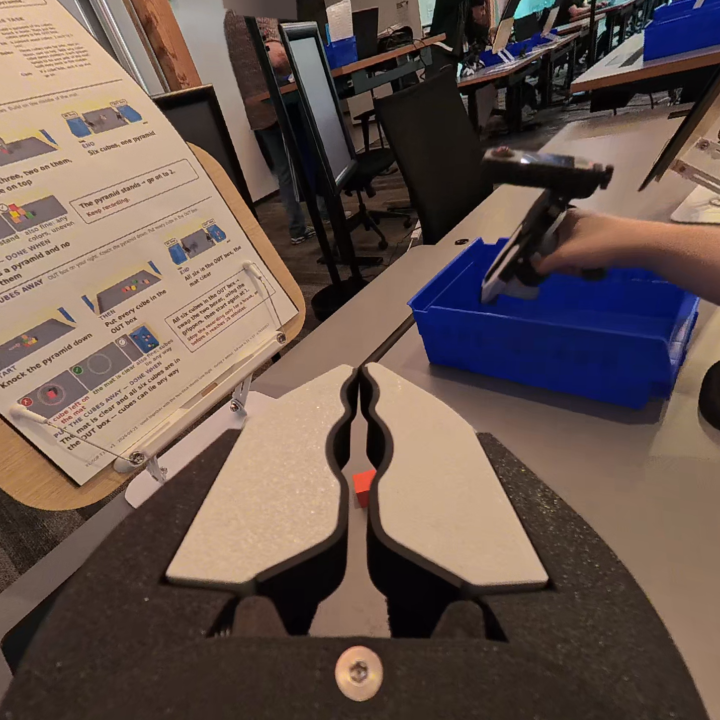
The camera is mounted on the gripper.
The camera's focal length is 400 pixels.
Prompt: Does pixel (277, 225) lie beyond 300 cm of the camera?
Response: yes

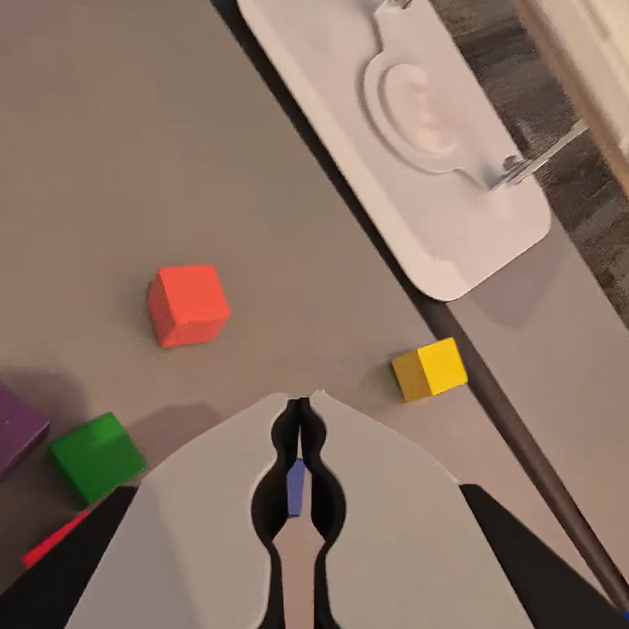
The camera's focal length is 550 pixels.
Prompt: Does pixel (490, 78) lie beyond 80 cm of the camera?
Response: yes

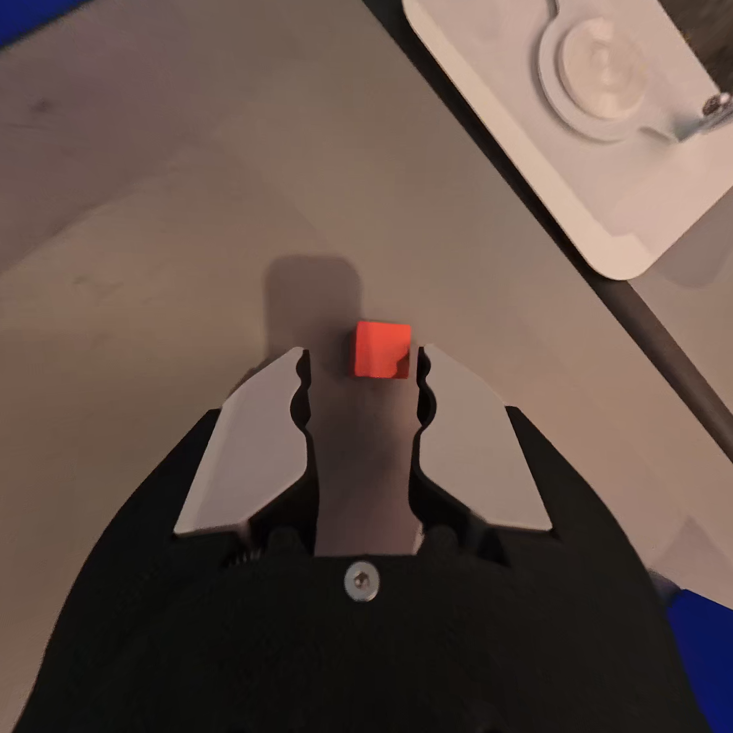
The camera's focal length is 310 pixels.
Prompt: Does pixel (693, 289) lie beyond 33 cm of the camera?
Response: no

